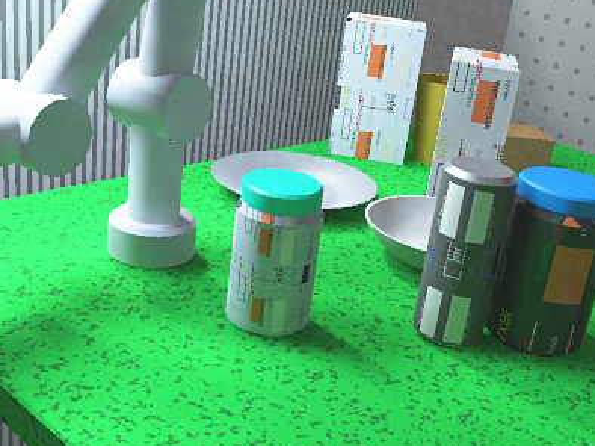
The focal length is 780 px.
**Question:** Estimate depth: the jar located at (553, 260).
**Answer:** ~54.1 centimeters

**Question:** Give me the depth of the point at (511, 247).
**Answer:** ~56.3 centimeters

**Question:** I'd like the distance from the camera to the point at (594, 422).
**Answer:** ~50.4 centimeters

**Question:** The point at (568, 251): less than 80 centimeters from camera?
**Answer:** yes

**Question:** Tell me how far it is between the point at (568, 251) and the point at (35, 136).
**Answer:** ~36.7 centimeters

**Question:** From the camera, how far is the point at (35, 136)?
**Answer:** ~50.9 centimeters

